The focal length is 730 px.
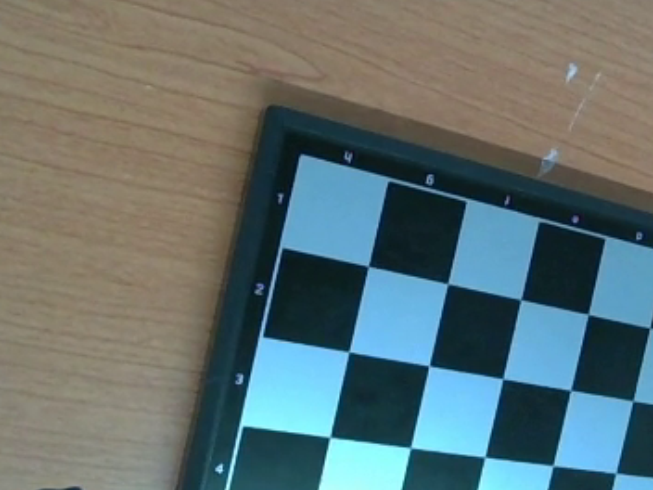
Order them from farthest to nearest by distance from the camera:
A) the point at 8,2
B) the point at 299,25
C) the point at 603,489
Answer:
the point at 603,489 > the point at 299,25 > the point at 8,2

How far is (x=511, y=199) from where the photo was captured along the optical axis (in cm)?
27.2

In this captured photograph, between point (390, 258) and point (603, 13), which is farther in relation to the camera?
point (603, 13)

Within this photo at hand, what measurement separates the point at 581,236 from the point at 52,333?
0.197m

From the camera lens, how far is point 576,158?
0.296 m

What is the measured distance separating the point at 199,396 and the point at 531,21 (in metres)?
0.193

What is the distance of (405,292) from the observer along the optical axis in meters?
0.265

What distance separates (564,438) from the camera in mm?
283

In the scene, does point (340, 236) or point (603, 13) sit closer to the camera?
point (340, 236)

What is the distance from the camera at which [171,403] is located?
26.5cm

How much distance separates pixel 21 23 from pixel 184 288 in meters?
0.100

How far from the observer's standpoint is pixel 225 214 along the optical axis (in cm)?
26.6

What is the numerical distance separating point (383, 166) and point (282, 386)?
0.086 m

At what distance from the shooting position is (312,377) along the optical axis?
259 millimetres

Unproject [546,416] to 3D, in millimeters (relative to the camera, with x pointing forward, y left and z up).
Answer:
(280, -88, -69)

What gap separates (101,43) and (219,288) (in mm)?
91

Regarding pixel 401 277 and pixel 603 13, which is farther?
pixel 603 13

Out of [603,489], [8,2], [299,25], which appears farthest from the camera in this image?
[603,489]

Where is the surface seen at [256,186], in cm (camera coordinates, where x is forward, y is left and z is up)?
(25.3, 2.3, 2.0)

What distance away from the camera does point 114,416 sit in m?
0.261

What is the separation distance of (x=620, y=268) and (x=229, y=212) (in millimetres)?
156

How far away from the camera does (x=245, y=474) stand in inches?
10.06

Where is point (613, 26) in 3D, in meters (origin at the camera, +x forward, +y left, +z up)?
(0.296, -0.121, 0.092)
